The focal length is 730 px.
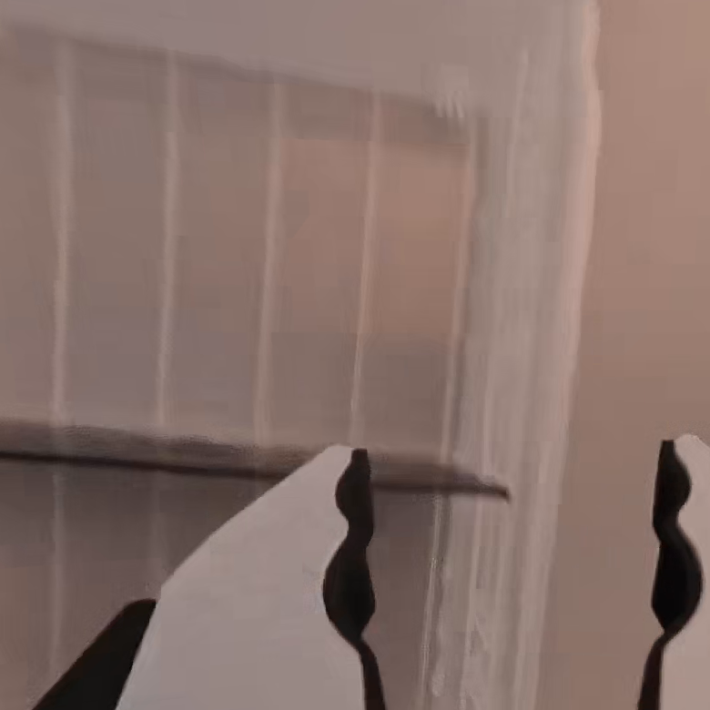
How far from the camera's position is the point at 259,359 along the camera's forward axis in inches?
11.60

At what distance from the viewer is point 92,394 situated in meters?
0.295

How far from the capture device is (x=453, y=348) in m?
0.293

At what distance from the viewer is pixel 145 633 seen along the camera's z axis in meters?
0.090

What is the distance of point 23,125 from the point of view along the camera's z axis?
0.296 meters
